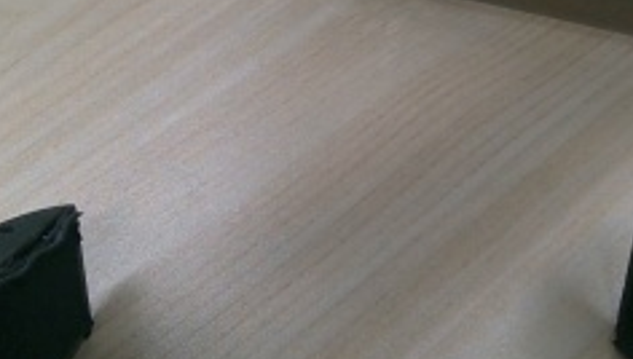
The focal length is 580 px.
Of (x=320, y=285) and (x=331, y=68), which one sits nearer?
(x=320, y=285)

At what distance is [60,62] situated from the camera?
0.411 feet

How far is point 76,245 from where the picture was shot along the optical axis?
3.23 inches

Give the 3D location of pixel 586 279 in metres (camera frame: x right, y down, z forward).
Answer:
(0.049, 0.018, 0.106)

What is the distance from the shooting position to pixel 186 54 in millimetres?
127

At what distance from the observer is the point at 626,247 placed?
109 millimetres

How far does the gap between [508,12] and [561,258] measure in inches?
2.35

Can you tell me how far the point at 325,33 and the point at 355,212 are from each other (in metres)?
0.044

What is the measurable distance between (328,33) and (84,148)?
58mm

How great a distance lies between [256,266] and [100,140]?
42 millimetres

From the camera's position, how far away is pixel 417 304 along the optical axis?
10.2cm

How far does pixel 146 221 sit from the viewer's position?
10.8 centimetres

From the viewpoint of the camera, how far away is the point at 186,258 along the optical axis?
0.345 ft

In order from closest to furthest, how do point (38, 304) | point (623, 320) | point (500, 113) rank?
point (38, 304), point (623, 320), point (500, 113)

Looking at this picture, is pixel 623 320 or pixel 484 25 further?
pixel 484 25

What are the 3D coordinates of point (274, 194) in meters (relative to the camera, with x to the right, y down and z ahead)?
(-0.008, 0.003, 0.112)

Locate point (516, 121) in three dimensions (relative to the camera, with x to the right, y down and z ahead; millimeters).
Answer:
(41, -12, 121)

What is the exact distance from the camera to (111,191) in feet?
0.365

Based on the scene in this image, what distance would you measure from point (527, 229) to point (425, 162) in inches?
0.90

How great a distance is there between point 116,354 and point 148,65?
62mm

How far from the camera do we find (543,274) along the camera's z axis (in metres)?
0.106

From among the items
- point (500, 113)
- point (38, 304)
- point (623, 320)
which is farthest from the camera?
point (500, 113)

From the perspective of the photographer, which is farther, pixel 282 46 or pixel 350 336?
pixel 282 46
